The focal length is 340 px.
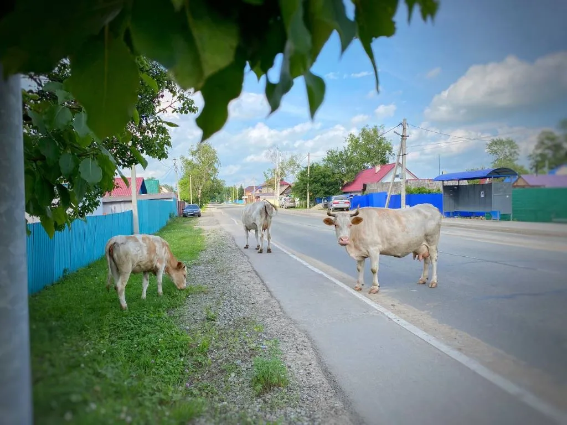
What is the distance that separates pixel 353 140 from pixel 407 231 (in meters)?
46.2

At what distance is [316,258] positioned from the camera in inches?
401

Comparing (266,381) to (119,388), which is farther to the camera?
(266,381)

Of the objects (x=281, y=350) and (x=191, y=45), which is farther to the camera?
(x=281, y=350)

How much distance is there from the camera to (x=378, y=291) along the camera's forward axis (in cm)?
626

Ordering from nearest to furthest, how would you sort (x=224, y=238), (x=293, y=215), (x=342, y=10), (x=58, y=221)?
(x=342, y=10) → (x=58, y=221) → (x=224, y=238) → (x=293, y=215)

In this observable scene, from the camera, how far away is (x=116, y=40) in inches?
24.3

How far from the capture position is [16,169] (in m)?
0.72

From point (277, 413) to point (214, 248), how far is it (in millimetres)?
10674

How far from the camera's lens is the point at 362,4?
0.69 meters

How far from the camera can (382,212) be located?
6.40 meters

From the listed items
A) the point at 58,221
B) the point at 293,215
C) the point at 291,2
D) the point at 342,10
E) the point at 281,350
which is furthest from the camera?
the point at 293,215

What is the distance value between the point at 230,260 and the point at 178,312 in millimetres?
4831

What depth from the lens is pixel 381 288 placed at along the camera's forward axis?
6.57 m

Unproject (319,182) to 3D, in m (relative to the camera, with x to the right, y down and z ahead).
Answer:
(5.22, -4.26, 49.19)

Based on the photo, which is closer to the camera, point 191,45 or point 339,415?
point 191,45

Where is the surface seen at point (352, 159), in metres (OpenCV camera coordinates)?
(9.87, -7.57, 48.94)

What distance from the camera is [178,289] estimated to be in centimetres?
678

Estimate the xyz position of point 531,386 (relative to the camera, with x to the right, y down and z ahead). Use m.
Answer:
(0.92, 0.65, 1.28)

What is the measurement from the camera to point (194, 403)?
7.00 feet

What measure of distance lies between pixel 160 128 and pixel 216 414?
4746 millimetres

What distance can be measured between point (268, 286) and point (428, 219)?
11.2 feet

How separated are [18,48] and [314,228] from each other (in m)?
18.5
